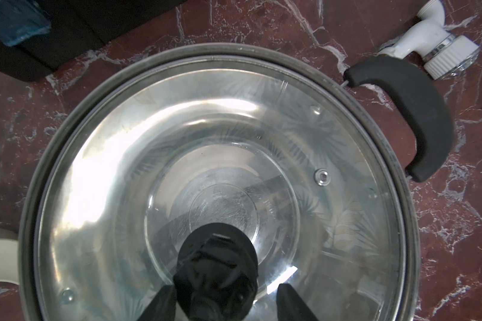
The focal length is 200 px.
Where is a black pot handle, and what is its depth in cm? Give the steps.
Pixel: (390, 72)
Endpoints: (373, 57), (442, 163)
Size in the image = √((442 - 373)² + (163 - 57)²) = 126 px
Physical size ≈ 7.9 cm
Distance = focal length · physical size / size in the image = 200 · 7.9 / 126 = 12.5 cm
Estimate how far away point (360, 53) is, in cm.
25.4
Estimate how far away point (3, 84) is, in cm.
25.2
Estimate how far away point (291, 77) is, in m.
0.13
